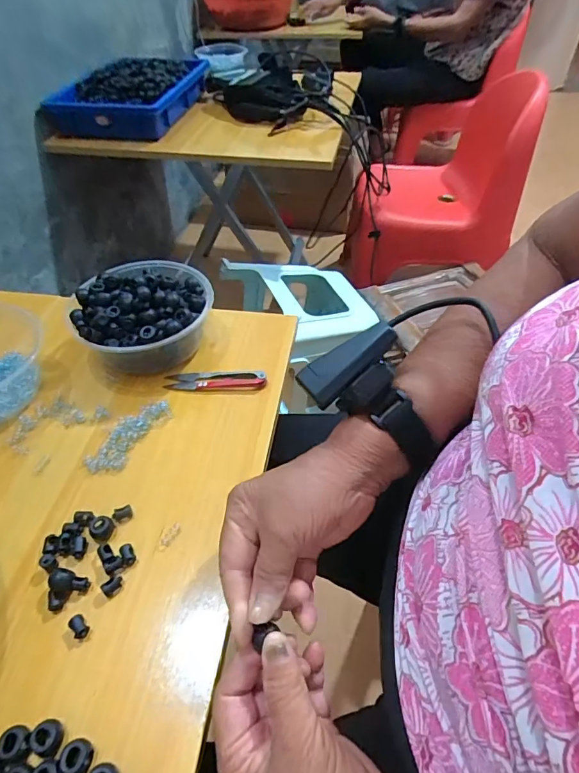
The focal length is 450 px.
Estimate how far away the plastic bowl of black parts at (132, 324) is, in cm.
46.4
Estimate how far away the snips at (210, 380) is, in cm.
45.1
